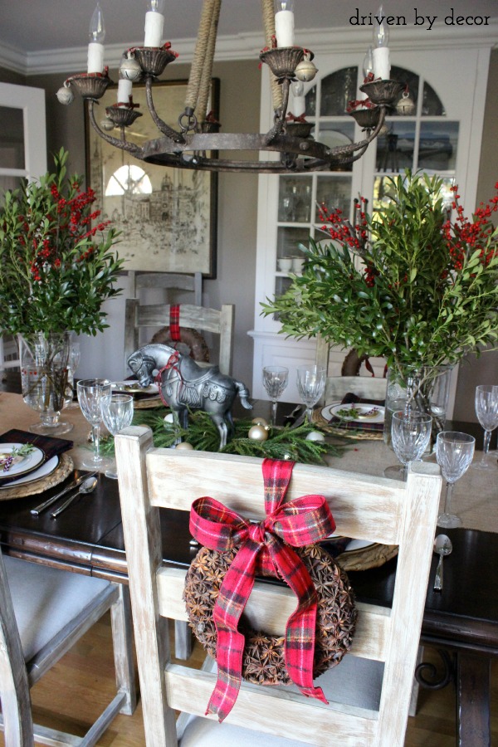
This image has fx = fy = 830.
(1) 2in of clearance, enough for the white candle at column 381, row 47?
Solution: Yes.
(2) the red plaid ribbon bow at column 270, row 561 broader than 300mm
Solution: No.
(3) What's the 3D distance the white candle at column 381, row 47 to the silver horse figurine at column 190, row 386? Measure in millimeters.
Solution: distance from the white candle at column 381, row 47 to the silver horse figurine at column 190, row 386 is roughly 878mm
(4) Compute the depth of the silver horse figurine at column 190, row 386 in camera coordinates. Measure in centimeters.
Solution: The silver horse figurine at column 190, row 386 appears at a camera distance of 198.7cm.
